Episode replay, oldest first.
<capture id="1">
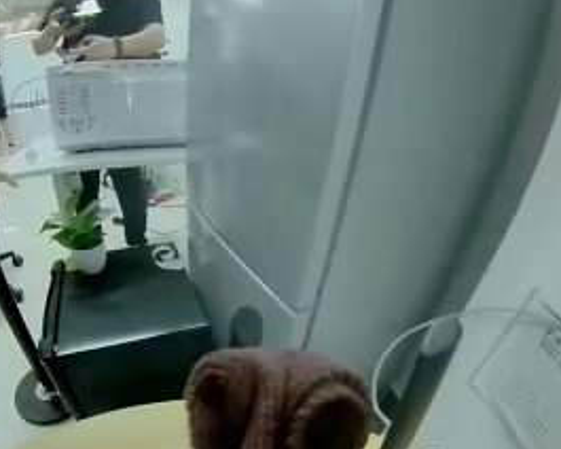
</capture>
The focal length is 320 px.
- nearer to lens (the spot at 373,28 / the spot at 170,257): spot at 373,28
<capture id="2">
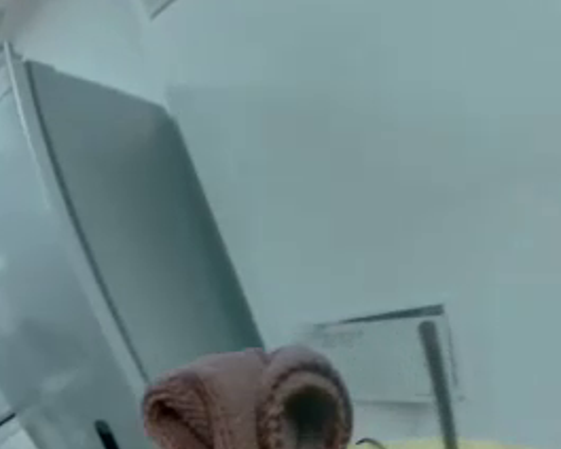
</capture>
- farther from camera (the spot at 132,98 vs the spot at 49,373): spot at 132,98
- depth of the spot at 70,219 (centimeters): 47.8
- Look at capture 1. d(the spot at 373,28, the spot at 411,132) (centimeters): 16.0
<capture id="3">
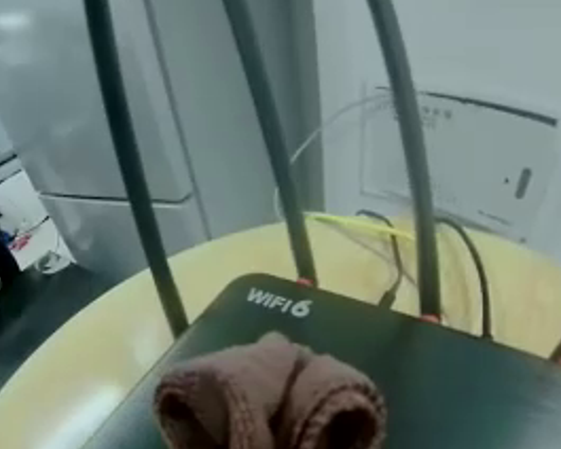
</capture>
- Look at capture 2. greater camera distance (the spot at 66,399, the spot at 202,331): spot at 202,331
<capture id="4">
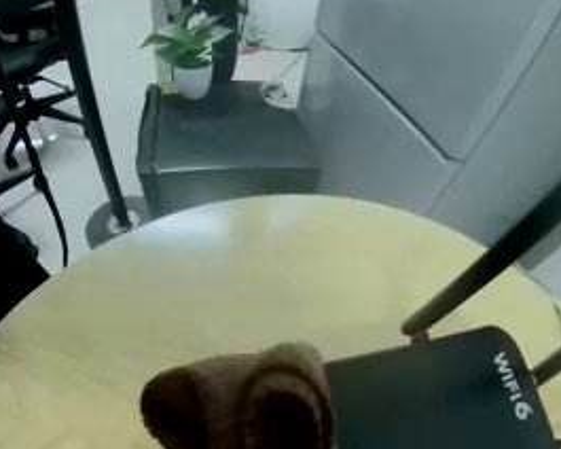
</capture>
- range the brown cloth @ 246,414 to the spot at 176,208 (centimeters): 67.9
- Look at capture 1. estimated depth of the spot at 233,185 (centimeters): 58.4
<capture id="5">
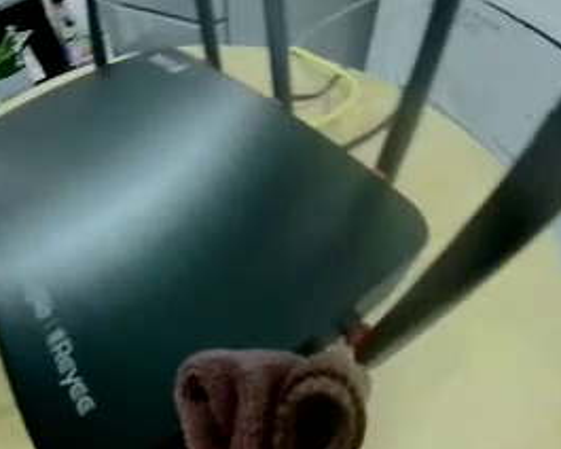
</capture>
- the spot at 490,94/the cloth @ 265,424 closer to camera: cloth @ 265,424
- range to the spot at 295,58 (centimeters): 35.5
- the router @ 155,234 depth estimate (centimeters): 12.0
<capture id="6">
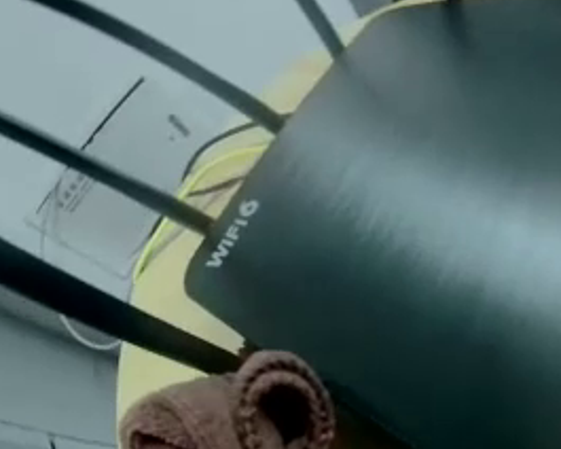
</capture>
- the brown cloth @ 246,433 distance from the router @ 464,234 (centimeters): 9.0
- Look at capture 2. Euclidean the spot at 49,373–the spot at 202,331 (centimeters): 35.7
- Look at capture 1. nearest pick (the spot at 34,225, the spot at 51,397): spot at 51,397
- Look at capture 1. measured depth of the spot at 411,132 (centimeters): 43.9
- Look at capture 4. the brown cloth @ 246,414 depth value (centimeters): 7.3
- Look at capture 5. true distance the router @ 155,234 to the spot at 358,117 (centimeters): 21.8
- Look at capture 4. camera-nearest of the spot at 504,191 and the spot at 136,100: spot at 504,191
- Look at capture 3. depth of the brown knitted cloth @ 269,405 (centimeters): 7.7
